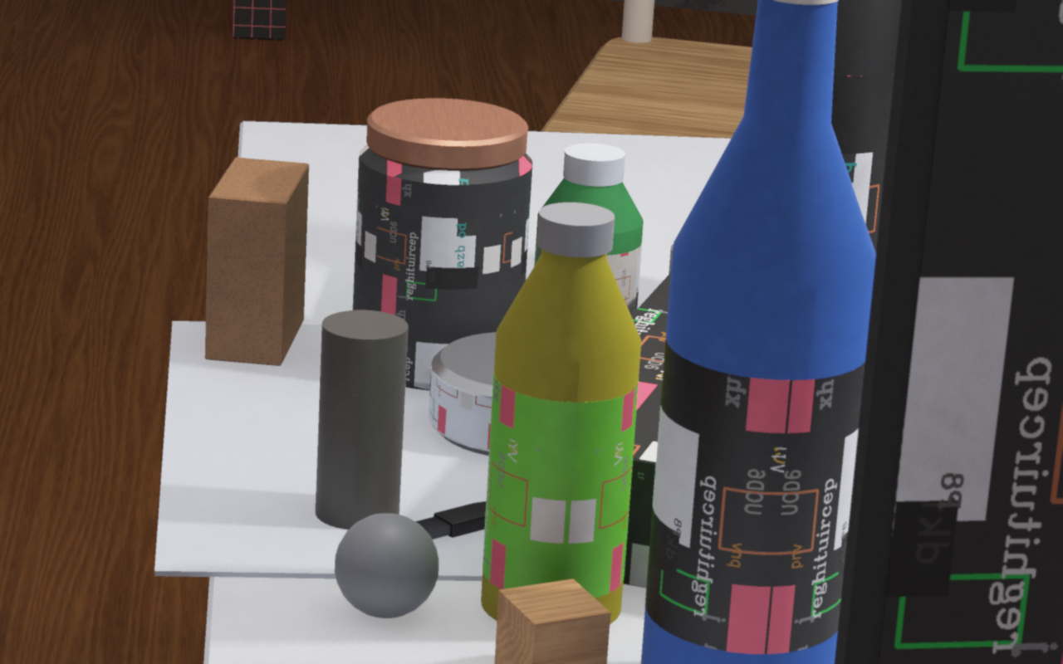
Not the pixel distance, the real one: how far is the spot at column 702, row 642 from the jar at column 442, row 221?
0.364 meters
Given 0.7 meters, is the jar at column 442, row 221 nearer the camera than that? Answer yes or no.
no
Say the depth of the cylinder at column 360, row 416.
1.291 meters
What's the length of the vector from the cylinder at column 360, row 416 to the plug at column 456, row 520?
0.063 meters
